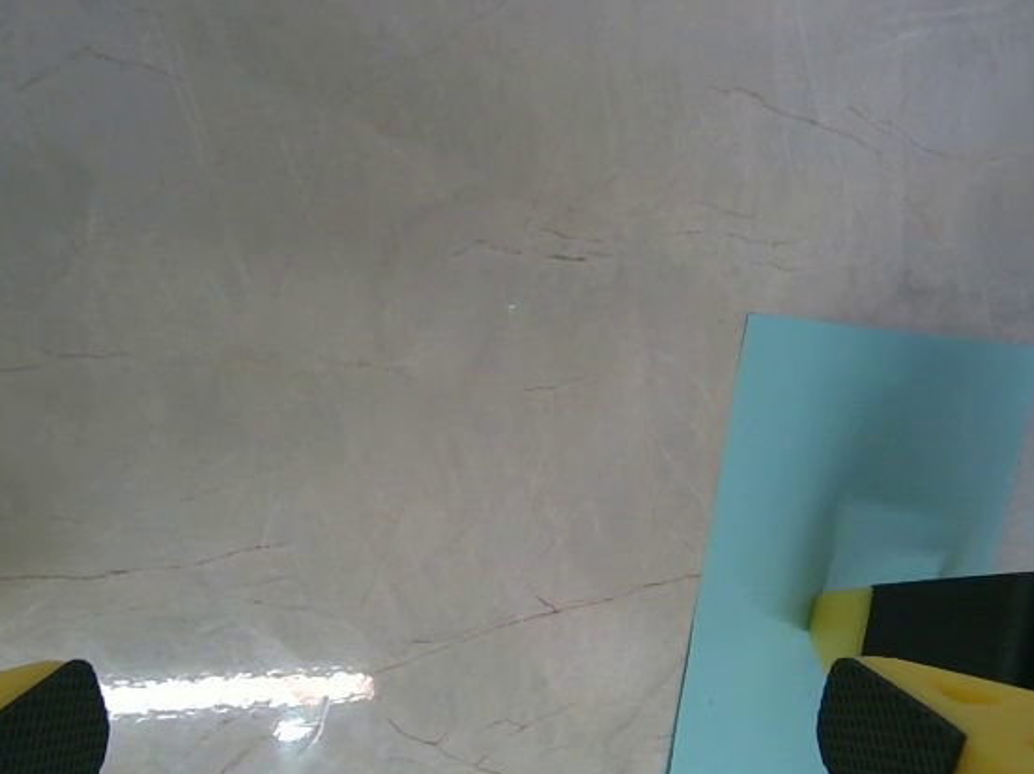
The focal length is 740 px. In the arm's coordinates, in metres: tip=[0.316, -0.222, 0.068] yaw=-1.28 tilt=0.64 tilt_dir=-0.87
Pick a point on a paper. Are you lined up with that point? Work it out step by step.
Paper: at (872, 442)
Going straight down, the gripper lands at: (301, 568)
Offset right in the picture ≈ 0.190 m
Offset up in the picture ≈ -0.003 m
Picture right, in the arm's axes = (cos(yaw), sin(yaw)) = (cos(-1.28), sin(-1.28)) = (0.287, -0.958)
Picture up, in the arm's axes = (-sin(yaw), cos(yaw)) = (0.958, 0.287)
Move = offset right * picture right + offset up * picture up = 0.190 * (0.287, -0.958) + (-0.003) * (0.958, 0.287) = (0.052, -0.183) m
Target = tip + move = (0.316, -0.222) + (0.052, -0.183) = (0.368, -0.405) m
Length of the move = sqrt(0.052^2 + (-0.183)^2) = 0.190 m
Lined up (within 0.02 m)? 0.190 >= 0.02, so no
